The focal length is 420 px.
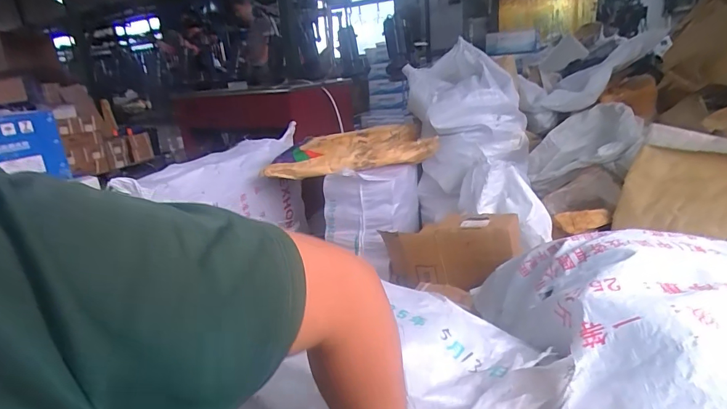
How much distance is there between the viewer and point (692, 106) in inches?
66.94

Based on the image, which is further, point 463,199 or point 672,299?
point 463,199

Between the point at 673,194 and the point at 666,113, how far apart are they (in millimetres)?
660

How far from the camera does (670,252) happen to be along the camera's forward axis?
69.5cm

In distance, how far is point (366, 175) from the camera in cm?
148.9

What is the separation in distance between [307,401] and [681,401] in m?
0.428

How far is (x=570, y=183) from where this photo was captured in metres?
1.623

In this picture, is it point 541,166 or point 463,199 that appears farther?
point 541,166

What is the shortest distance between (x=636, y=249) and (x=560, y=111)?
1.334m

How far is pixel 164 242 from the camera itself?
0.238 m

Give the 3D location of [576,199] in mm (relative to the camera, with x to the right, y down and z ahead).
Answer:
(839, -21, 1660)

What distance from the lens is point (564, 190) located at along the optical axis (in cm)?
163.8

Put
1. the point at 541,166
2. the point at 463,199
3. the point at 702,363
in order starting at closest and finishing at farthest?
the point at 702,363, the point at 463,199, the point at 541,166

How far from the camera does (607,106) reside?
5.740 feet

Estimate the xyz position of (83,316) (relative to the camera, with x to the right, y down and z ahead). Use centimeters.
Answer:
(-12.4, 5.0, 18.7)

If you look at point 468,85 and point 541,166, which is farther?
point 541,166

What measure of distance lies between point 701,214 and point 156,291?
1475 mm

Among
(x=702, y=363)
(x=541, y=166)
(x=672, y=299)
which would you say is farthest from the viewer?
(x=541, y=166)

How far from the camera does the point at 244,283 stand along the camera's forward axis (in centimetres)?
26.7

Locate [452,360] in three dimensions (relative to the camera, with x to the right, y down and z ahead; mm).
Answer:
(129, 226, 611)

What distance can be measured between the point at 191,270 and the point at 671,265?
70.4cm

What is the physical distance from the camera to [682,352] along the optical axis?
45.4cm

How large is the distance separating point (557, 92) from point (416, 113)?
0.664 meters
